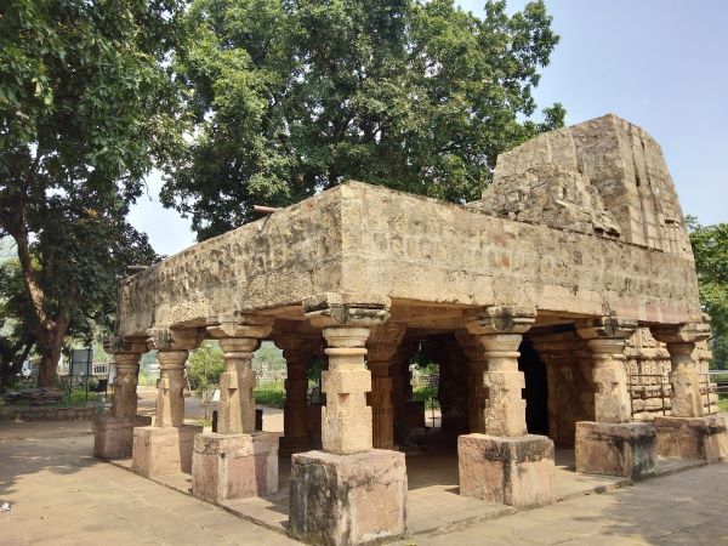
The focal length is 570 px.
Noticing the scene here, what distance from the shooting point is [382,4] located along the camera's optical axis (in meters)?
18.9

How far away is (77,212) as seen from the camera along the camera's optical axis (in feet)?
65.1

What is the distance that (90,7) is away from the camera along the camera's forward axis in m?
8.20

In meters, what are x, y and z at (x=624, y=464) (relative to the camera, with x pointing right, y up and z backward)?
(3.43, -2.52, -7.56)

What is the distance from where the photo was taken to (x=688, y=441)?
9133mm

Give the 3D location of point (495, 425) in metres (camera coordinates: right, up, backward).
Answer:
(1.46, -1.69, -6.38)

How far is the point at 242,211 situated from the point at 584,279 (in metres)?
13.8

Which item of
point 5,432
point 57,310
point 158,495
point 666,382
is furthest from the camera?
point 57,310

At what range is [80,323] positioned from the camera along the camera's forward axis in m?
24.0

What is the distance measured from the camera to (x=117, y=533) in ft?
18.6

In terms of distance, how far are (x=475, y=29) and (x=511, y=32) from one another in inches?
53.4

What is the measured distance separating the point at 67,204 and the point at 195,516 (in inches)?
651

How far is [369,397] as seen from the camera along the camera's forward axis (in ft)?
30.2

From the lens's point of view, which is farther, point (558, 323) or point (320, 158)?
point (320, 158)

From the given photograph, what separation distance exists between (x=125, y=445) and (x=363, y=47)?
13300mm

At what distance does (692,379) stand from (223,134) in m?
13.4

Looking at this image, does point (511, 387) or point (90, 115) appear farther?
point (90, 115)

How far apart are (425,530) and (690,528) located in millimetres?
2637

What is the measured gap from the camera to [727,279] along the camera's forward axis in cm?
2089

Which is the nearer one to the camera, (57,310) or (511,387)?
(511,387)

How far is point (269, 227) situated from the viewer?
21.0 feet

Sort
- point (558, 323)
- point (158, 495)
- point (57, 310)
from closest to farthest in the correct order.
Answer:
point (158, 495) → point (558, 323) → point (57, 310)

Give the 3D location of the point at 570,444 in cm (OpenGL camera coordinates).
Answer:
(385, -320, -1069)
